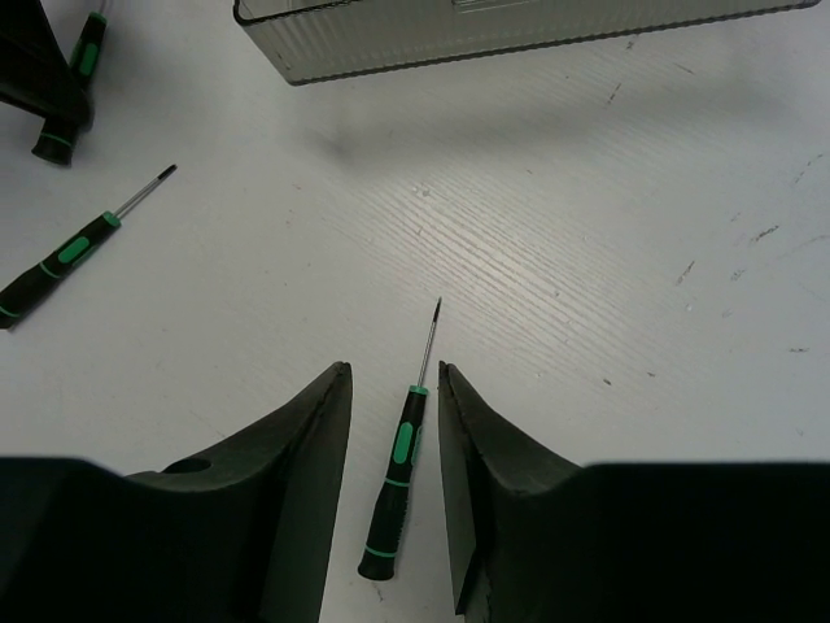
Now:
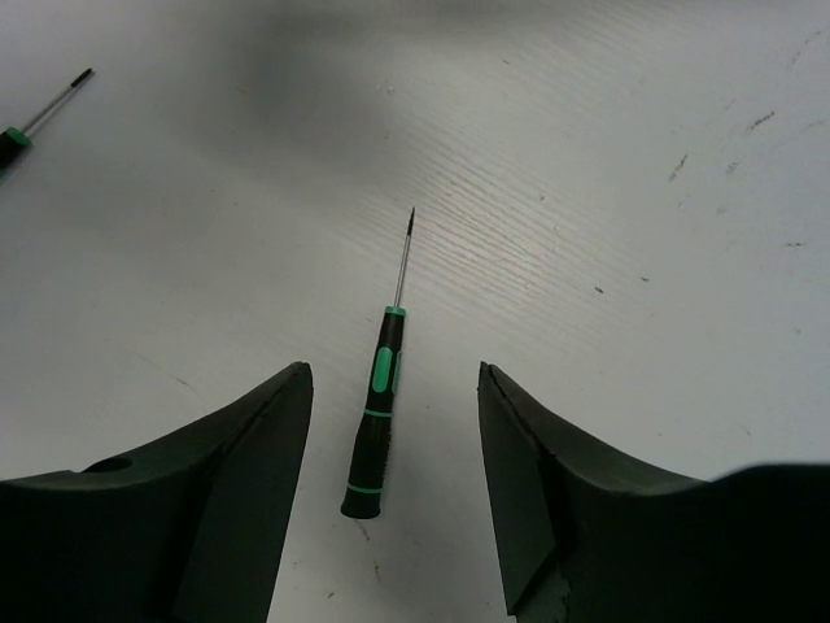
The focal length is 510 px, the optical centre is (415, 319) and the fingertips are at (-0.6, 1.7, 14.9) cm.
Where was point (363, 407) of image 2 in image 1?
[384, 475]
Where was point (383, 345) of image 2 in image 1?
[405, 421]
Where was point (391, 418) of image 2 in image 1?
[408, 488]
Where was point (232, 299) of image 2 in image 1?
[276, 368]
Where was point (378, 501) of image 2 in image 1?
[392, 565]
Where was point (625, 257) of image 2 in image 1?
[633, 353]
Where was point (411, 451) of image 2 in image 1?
[426, 520]
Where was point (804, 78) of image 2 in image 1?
[807, 196]
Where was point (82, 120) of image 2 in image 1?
[162, 207]
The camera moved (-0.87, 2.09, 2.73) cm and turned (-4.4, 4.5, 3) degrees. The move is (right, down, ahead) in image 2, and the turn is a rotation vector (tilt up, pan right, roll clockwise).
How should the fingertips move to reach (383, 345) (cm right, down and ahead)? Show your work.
Same point in image 1: (405, 421)
Lens distortion: small
Corrected for the turn = (405, 421) rotated by (4.4, -4.5, -3) degrees = (369, 383)
Disparity in y = 383 - 345 = 38 px
Pixels from centre = 383 - 319 = 64 px
Depth = (focal length · move down - pixels from centre · move ahead) / disparity = (510 · 2.09 - 64 · 2.73) / 38 = (1065.9 - 174.72) / 38 = 891.18 / 38 = 23.5 cm
Right of the camera = (x - centre x) · depth / focal length = (383 - 415) · 23.5 / 510 = -1.5 cm
Down from the camera = (y - centre y) · depth / focal length = (345 - 319) · 23.5 / 510 = 1.2 cm
From the fingertips = (right, down, depth) - fingertips = (-1.5, 1.2, 23.5) - (-0.6, 1.7, 14.9) = (-0.9, -0.5, 8.6) cm
Between the fingers? no
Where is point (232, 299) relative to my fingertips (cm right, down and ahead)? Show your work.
Same point in image 1: (276, 368)
Lens distortion: small
Corrected for the turn = (276, 368) rotated by (4.4, -4.5, -3) degrees = (235, 338)
Disparity in y = 338 - 299 = 39 px
Pixels from centre = 338 - 319 = 19 px
Depth = (focal length · move down - pixels from centre · move ahead) / disparity = (510 · 2.09 - 19 · 2.73) / 39 = (1065.9 - 51.87) / 39 = 1014.03 / 39 = 26.0 cm
Right of the camera = (x - centre x) · depth / focal length = (232 - 415) · 26.0 / 510 = -9.3 cm
Down from the camera = (y - centre y) · depth / focal length = (299 - 319) · 26.0 / 510 = -1.0 cm
From the fingertips = (right, down, depth) - fingertips = (-9.3, -1.0, 26.0) - (-0.6, 1.7, 14.9) = (-8.7, -2.7, 11.1) cm
Between the fingers? no
